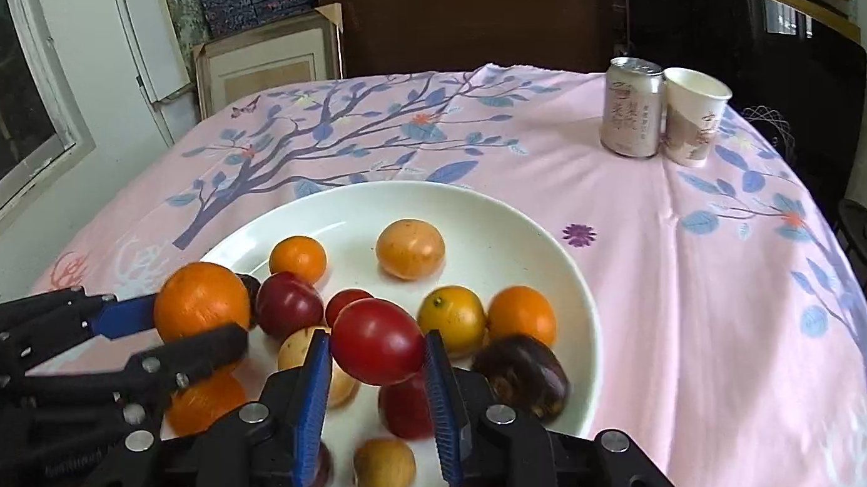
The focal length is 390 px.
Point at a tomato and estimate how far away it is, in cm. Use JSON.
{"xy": [376, 341], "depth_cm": 11.2}
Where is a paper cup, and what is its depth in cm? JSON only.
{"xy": [689, 110], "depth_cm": 25.0}
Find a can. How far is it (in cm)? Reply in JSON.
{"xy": [633, 82], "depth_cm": 27.1}
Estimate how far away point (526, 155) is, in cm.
34.6
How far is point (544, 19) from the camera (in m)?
0.867
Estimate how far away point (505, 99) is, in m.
0.441
